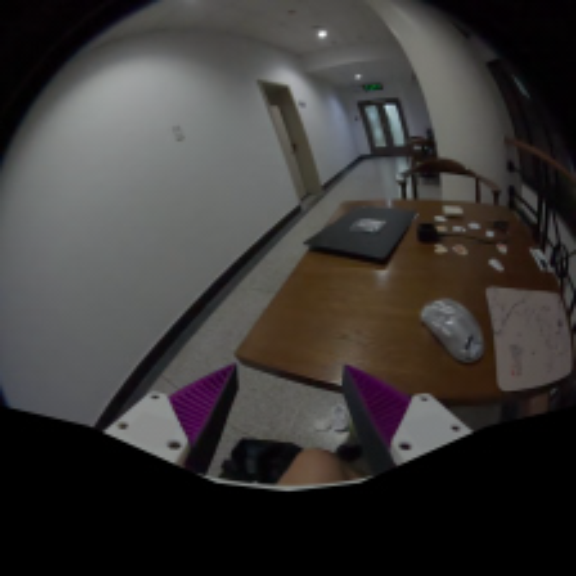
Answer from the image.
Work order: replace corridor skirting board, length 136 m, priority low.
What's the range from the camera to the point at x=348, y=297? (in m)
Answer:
0.41 m.
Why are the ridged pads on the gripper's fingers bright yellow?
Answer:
The ridged pads are purple, not yellow.
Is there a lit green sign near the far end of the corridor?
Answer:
Yes, there is.
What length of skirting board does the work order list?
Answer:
The work order lists 136 m of skirting board.
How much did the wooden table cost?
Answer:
Can't tell from the photo.
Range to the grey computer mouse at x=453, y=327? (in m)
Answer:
Maybe 0.24 m.
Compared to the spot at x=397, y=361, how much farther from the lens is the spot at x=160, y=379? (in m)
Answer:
Roughly 1.19 m.
